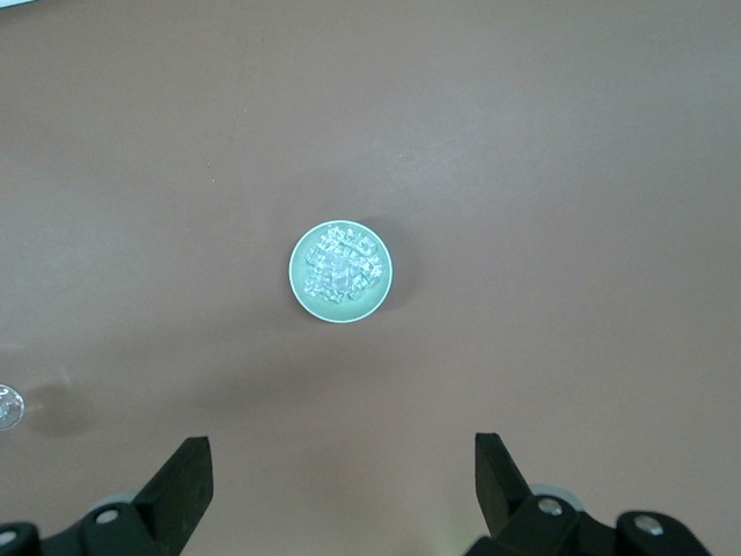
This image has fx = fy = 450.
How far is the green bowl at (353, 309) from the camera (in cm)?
59.9
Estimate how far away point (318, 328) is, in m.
0.647
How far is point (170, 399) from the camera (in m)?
0.662
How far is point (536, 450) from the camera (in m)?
0.672
